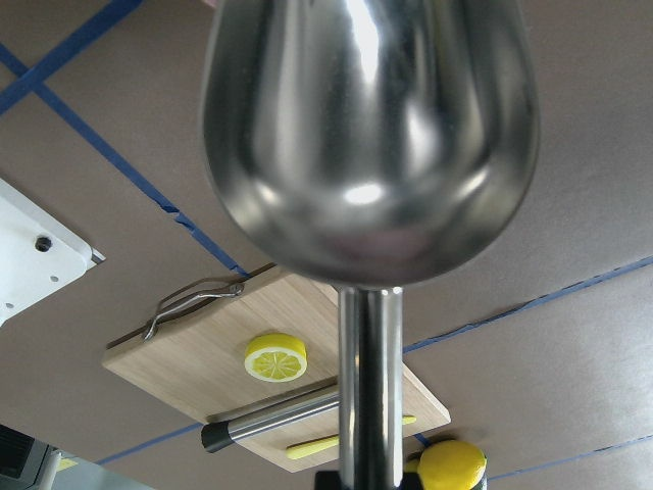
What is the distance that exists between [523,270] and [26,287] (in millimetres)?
427

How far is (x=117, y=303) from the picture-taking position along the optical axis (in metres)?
0.43

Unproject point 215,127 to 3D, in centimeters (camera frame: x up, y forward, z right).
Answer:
(2.6, 10.6, -2.5)

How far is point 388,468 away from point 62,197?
1.074ft

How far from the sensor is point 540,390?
1.860 feet

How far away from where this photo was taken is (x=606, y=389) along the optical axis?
0.57 meters

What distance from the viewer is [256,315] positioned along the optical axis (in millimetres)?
423

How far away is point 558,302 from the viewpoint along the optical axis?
0.46 meters

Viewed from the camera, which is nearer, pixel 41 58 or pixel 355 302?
pixel 355 302

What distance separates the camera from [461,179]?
0.314ft

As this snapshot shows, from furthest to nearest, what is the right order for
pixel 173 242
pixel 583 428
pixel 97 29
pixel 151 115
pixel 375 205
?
1. pixel 583 428
2. pixel 173 242
3. pixel 151 115
4. pixel 97 29
5. pixel 375 205

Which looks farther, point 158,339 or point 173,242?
point 158,339

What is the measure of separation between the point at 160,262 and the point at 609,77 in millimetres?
358

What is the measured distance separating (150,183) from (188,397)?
27.0 centimetres

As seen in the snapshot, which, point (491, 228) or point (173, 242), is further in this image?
point (173, 242)

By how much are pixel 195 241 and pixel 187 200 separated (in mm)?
41

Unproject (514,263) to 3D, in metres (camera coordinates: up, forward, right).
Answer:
(-0.018, 0.417, 0.165)

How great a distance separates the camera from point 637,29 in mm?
283

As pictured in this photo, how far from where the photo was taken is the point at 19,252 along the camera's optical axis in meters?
0.36

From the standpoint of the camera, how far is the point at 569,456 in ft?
2.31

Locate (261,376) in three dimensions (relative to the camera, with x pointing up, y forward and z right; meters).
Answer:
(-0.130, 0.461, -0.064)

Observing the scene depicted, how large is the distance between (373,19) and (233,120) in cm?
3.5

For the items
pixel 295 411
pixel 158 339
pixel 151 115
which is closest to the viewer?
pixel 151 115
